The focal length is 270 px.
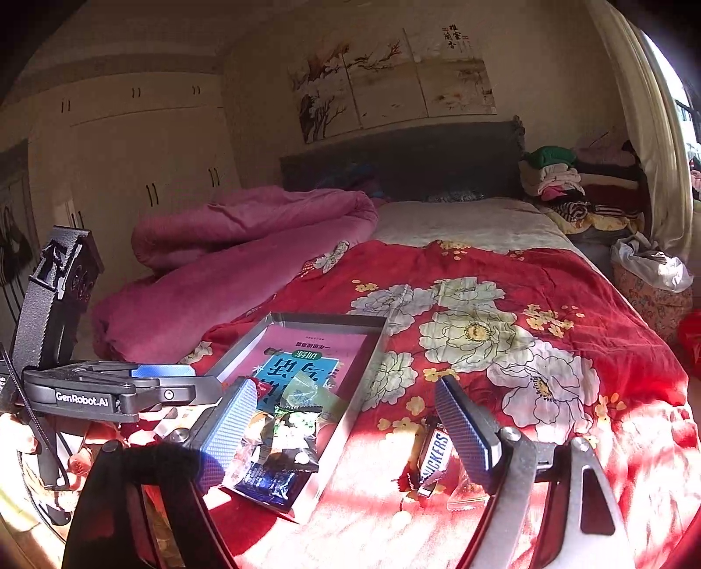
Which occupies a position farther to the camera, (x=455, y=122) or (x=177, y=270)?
(x=455, y=122)

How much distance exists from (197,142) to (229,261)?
247.2 cm

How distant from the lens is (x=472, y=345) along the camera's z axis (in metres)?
0.330

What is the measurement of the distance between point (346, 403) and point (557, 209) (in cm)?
157.6

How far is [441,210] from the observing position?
4.351 feet

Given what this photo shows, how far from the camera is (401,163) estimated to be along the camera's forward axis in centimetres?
189.4

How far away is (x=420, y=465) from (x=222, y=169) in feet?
10.224

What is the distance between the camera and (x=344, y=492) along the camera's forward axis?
0.201 meters

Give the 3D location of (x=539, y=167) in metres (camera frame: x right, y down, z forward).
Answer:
(1.180, -0.851, 1.171)

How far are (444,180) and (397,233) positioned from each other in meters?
1.170

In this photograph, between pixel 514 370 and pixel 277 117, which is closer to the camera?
pixel 514 370

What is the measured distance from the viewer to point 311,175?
2.248 meters

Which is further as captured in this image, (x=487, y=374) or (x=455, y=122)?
(x=455, y=122)

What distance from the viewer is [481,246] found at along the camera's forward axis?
0.718 m

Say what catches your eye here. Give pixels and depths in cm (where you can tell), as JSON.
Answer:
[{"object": "clear wrapper", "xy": [465, 495]}, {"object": "rumpled pink quilt", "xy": [246, 245], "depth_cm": 78.7}]

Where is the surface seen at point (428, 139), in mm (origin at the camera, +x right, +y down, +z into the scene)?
(635, -1308, 1744)

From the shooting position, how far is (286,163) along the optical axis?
2324 millimetres

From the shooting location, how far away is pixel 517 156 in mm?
1465
